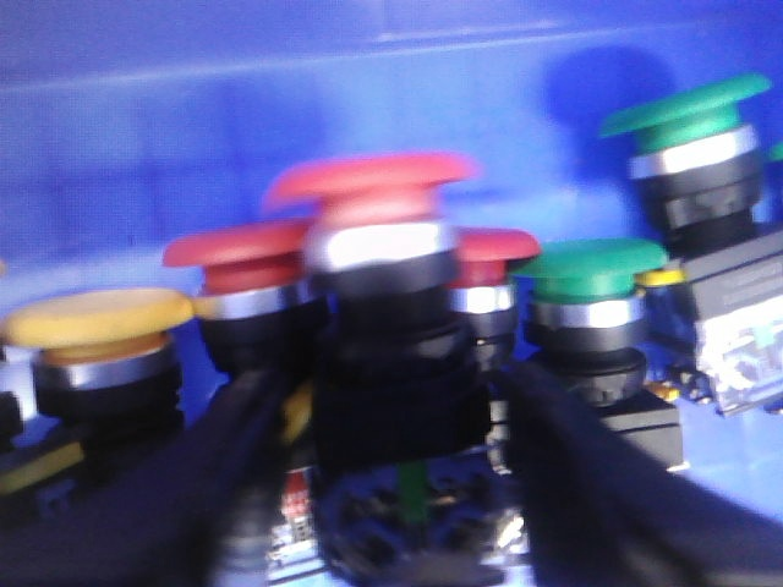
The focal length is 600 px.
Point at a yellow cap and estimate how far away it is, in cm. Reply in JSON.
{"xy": [104, 323], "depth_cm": 11.7}
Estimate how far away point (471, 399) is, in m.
0.106
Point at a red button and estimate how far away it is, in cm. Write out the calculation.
Location: (257, 256)
Edges: (234, 227), (244, 290)
Size in the image = sqrt((244 - 234)**2 + (290 - 227)**2) = 64 px
Real size ~ 1.3 cm
Distance = focal length * real size / size in the image = 600 * 1.3 / 64 = 12.2 cm
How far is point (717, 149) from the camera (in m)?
0.141
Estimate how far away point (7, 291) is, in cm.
14.5
